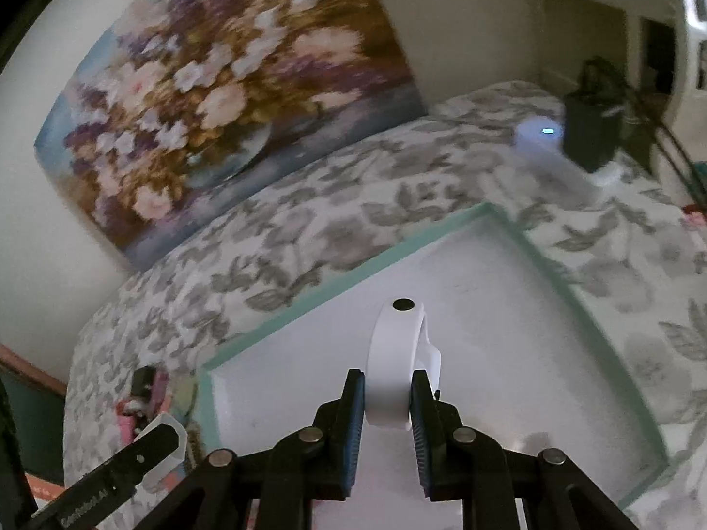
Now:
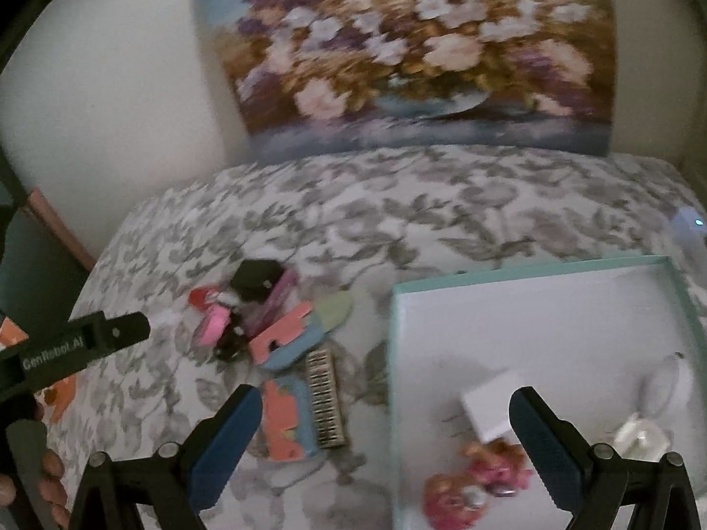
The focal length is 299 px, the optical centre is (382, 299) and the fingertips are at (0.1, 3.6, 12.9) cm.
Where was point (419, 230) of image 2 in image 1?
[232, 297]
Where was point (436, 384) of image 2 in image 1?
[251, 442]
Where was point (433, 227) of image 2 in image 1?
[242, 289]
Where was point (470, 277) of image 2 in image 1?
[254, 334]
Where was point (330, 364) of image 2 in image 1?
[190, 441]
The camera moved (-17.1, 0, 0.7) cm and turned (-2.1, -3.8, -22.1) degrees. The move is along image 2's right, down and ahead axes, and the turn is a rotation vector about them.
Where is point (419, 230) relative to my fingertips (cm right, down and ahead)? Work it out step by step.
In image 1: (232, 297)
Lens distortion: too large to triangulate
Estimated depth ~ 30.4 cm
Right of the camera ~ 3.8 cm
Down from the camera ~ -7.2 cm
From the fingertips = (right, down, depth) - fingertips = (3.8, -7.2, 30.4) - (0.1, 3.6, 12.9) = (3.7, -10.8, 17.5) cm
Between the fingers? no
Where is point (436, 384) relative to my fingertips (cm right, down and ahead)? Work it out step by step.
In image 1: (251, 442)
Lens distortion: too large to triangulate
Estimated depth ~ 21.7 cm
Right of the camera ~ 4.1 cm
Down from the camera ~ 6.4 cm
From the fingertips = (right, down, depth) - fingertips = (4.1, 6.4, 21.7) - (0.1, 3.6, 12.9) = (4.0, 2.8, 8.8) cm
Between the fingers? no
